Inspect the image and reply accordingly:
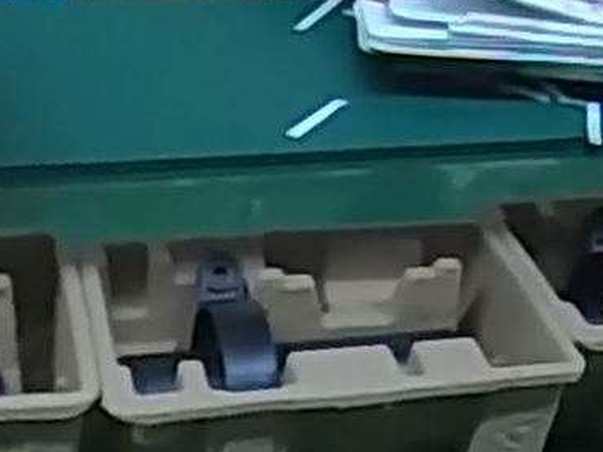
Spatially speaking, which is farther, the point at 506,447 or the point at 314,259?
the point at 314,259

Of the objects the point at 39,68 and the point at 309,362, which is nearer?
the point at 309,362

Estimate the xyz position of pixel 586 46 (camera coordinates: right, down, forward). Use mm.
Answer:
(257, -163, 1156)

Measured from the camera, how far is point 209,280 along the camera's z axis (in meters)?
0.67

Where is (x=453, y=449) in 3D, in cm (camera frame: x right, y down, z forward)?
(7.8, 11.6, 66.0)

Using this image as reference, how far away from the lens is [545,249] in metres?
0.73

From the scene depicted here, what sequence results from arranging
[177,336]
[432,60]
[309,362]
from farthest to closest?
[432,60], [177,336], [309,362]

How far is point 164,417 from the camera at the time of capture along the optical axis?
558 mm

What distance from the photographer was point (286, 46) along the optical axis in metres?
1.15

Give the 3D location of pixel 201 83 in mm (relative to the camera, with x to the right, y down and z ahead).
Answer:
(-87, -125, 1145)

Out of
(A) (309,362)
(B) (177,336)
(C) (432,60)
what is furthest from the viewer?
(C) (432,60)

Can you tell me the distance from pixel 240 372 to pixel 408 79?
58.7cm

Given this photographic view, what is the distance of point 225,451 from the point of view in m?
0.59

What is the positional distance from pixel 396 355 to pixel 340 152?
0.44 metres

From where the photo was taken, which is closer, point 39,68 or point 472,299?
point 472,299

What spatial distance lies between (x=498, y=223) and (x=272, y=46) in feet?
1.56

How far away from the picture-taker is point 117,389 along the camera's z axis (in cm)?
56.5

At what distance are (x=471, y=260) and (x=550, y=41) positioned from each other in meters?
0.49

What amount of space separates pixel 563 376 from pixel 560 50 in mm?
610

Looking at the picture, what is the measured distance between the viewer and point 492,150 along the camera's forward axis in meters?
1.07

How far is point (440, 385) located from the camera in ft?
1.91

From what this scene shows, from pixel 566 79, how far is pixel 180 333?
590mm

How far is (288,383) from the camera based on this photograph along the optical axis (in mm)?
577
